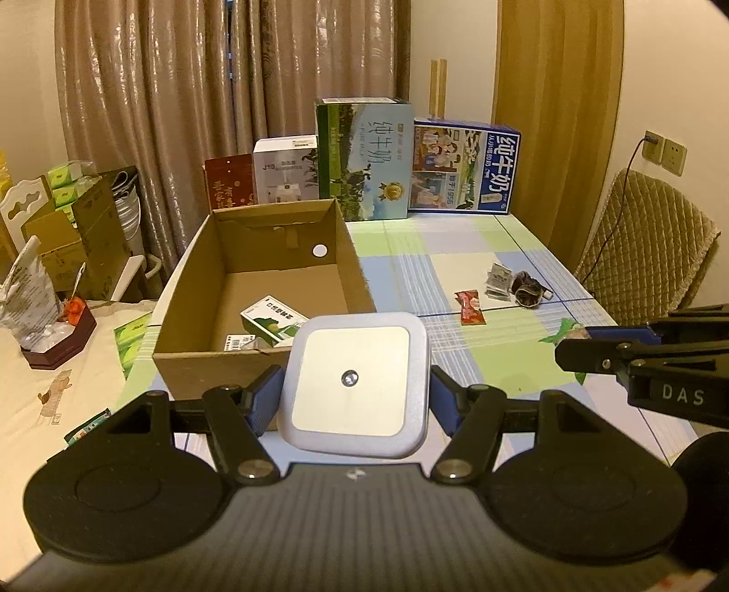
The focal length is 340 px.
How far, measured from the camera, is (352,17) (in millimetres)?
1218

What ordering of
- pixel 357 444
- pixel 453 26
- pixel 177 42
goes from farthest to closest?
pixel 177 42 > pixel 453 26 > pixel 357 444

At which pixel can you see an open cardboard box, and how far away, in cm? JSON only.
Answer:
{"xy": [255, 355], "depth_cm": 27.7}

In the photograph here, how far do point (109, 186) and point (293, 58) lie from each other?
1.004 metres

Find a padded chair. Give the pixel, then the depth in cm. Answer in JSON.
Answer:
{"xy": [647, 255], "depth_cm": 71.8}

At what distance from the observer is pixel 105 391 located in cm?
65.3

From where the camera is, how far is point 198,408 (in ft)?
0.289

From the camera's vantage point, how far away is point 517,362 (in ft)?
1.432

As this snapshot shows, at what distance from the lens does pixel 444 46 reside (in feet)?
3.118

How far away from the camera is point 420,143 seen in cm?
72.4

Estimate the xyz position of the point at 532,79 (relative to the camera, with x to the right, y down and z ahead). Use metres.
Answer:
(0.486, -0.574, 0.711)

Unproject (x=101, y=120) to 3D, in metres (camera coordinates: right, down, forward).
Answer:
(-1.350, -0.892, 1.254)

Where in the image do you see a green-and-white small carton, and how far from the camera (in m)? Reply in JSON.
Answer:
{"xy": [272, 319], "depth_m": 0.459}

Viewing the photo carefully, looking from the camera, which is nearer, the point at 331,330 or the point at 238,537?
the point at 238,537

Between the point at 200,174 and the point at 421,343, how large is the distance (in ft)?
5.760

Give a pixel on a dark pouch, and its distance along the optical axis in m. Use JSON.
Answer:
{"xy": [526, 294], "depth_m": 0.526}

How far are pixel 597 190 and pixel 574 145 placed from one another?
222 mm

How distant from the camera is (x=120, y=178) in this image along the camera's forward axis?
123.9cm

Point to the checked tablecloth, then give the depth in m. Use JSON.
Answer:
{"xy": [456, 255], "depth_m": 0.665}

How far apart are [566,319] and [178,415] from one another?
59.1cm

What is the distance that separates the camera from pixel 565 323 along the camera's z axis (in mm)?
500

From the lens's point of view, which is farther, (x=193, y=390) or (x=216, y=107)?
(x=216, y=107)

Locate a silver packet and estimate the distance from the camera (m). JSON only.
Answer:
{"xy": [499, 280], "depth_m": 0.557}
